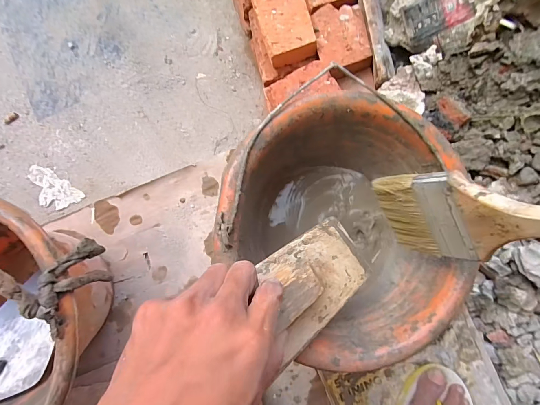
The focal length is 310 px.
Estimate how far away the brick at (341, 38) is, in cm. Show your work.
Endpoints: (353, 5), (353, 72)
True size ≈ 10.9 cm
Apparent size = 72 - 5 = 67 px
Distance from the camera = focal length · true size / apparent size = 310 · 10.9 / 67 = 50.4 cm
